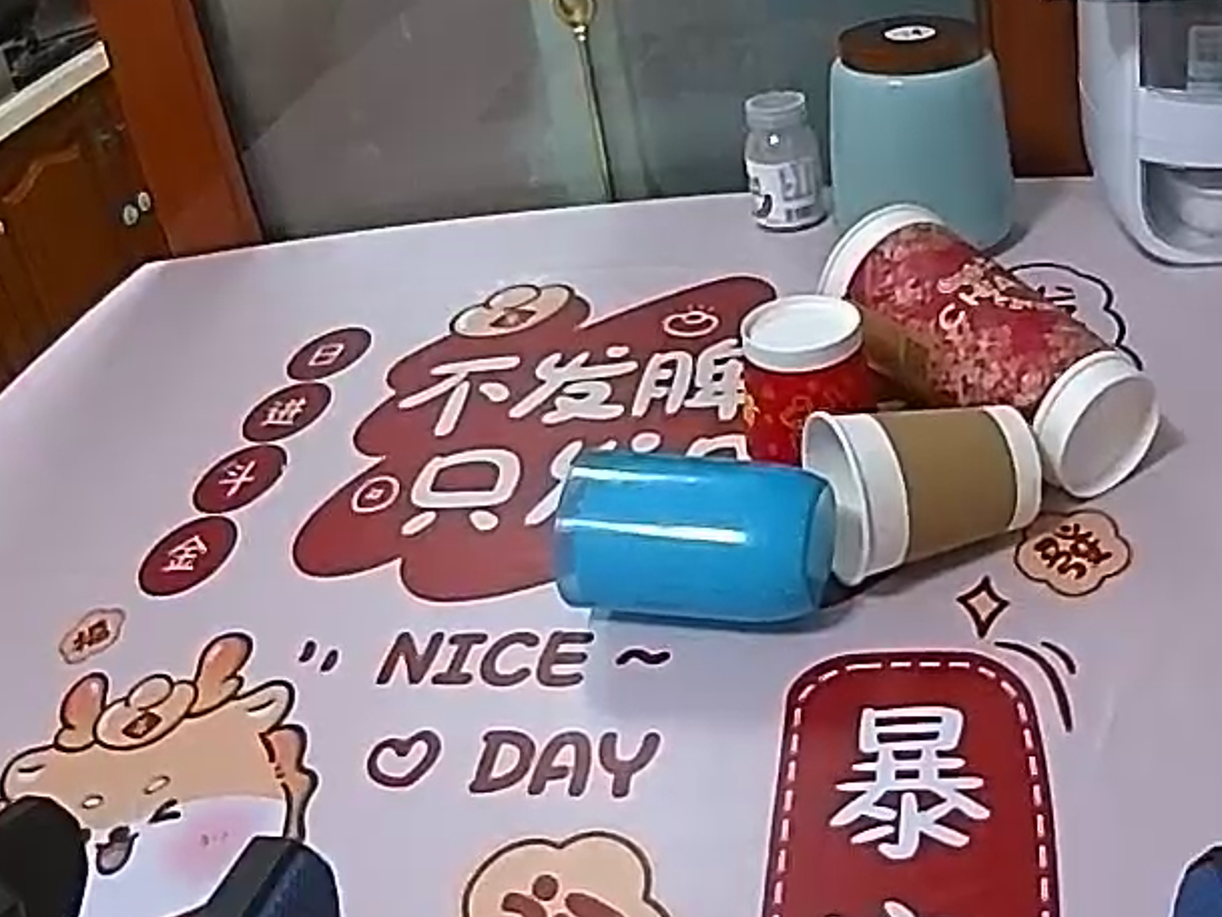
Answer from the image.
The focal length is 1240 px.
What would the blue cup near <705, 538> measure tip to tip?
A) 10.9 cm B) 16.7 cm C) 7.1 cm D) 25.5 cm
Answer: A
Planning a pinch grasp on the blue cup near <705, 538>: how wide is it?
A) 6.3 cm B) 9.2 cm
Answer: A
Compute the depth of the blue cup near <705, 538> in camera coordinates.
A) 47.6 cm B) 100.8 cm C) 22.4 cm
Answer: A
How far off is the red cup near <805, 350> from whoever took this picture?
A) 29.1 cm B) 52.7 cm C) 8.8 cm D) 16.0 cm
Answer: B
